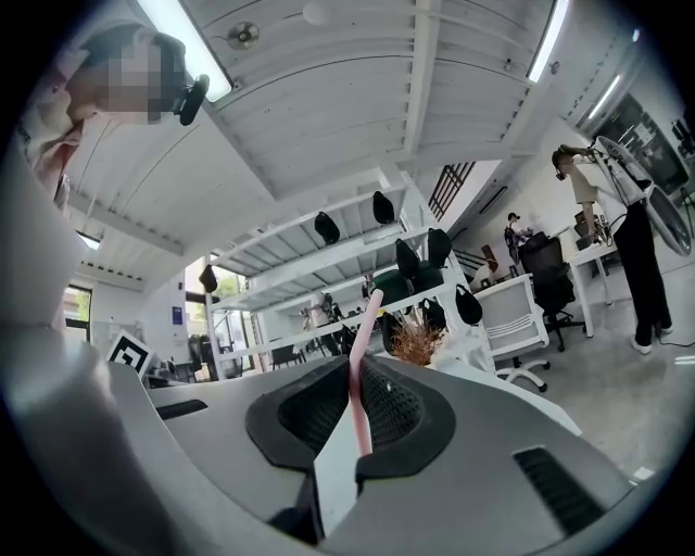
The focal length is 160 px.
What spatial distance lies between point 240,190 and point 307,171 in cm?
91.5

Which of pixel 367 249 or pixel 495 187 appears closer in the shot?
pixel 367 249

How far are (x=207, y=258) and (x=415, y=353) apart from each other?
1838 millimetres

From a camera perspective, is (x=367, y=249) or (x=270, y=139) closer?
(x=367, y=249)

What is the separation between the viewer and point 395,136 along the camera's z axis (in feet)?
5.61

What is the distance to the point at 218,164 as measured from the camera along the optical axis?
1.29 meters

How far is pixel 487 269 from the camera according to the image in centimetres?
180.3

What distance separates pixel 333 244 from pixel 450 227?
449.5 centimetres

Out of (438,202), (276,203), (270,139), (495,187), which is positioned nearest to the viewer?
(270,139)

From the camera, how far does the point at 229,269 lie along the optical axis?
1475 millimetres

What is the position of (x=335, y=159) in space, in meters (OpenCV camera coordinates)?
(-0.238, -1.508, 1.837)

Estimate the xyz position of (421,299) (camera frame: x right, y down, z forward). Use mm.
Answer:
(425, 142, 970)

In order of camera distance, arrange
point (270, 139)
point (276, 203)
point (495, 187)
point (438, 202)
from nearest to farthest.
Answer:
point (270, 139)
point (276, 203)
point (495, 187)
point (438, 202)

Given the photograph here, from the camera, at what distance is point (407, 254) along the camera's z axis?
38.23 inches

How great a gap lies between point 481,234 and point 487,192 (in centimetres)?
145.3

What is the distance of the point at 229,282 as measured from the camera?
4.19m

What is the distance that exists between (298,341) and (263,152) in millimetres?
1936

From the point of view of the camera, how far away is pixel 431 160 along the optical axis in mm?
1928

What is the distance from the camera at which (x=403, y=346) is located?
63.3cm

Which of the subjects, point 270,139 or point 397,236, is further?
point 270,139

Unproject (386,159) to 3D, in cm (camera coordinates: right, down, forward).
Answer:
(42.5, -153.8, 185.9)

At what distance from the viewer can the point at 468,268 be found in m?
4.70

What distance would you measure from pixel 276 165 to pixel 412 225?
1.71 m
